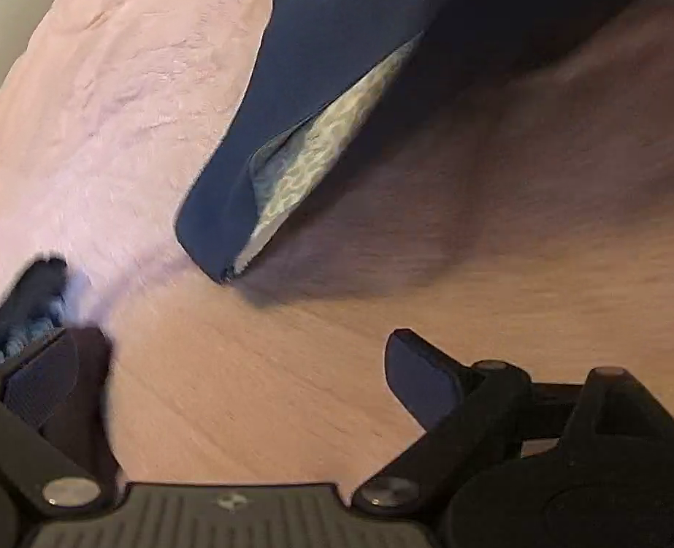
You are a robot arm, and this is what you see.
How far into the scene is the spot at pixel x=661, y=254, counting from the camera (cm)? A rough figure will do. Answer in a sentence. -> Measured from the camera, the spot at pixel x=661, y=254 is 13 centimetres away.
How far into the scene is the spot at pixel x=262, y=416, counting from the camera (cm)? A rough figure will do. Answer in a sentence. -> Measured from the camera, the spot at pixel x=262, y=416 is 20 centimetres away.
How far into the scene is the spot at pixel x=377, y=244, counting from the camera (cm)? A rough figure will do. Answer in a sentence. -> Measured from the camera, the spot at pixel x=377, y=244 is 20 centimetres away.
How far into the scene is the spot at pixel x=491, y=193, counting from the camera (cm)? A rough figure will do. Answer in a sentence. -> Measured from the camera, the spot at pixel x=491, y=193 is 17 centimetres away.
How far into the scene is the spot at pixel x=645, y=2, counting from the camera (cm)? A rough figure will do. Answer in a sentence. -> Measured from the camera, the spot at pixel x=645, y=2 is 15 centimetres away.
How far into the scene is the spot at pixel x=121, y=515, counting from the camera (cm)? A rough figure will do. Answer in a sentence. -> Measured from the camera, the spot at pixel x=121, y=515 is 6 centimetres away.
